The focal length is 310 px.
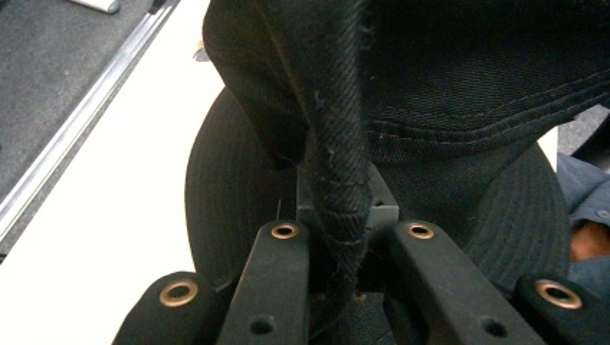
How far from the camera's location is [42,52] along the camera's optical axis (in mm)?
1280

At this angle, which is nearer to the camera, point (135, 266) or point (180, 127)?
point (135, 266)

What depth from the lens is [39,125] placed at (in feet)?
3.760

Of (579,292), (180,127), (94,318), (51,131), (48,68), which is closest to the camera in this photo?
(579,292)

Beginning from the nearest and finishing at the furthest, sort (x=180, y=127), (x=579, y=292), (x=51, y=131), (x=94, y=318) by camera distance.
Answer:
(x=579, y=292) < (x=94, y=318) < (x=180, y=127) < (x=51, y=131)

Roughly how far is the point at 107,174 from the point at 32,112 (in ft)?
3.669

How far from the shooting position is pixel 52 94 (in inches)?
47.24

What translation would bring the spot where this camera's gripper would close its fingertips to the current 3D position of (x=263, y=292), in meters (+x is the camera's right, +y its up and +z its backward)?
(-0.017, -0.014, 0.057)

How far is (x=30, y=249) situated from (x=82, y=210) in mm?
67

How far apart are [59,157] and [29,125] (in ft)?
0.616

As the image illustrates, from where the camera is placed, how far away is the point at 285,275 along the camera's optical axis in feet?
0.202

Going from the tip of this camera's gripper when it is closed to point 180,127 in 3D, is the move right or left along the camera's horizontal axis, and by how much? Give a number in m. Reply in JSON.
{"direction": "left", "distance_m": 0.178}

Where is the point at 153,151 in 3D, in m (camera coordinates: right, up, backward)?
(-0.199, 0.028, -0.407)

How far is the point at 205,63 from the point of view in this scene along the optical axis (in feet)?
1.513

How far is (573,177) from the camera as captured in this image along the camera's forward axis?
0.436 metres

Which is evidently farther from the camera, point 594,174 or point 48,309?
point 594,174

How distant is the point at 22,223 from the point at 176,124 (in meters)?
0.992

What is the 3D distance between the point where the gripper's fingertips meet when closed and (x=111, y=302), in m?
0.344

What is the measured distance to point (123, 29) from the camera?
1.328 metres

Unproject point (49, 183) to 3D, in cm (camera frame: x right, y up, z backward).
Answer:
(-89.0, -3.6, -107.8)

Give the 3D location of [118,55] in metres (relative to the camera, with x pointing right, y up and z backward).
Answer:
(-0.761, 0.480, -1.264)

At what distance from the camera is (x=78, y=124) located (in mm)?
1157

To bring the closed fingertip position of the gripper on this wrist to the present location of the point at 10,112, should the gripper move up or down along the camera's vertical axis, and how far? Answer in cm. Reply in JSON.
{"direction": "up", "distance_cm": 23.3}

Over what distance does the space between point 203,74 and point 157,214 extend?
0.212 m

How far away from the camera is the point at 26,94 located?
1.198m

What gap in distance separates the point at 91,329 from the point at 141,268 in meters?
0.076

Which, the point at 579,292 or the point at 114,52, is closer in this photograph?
the point at 579,292
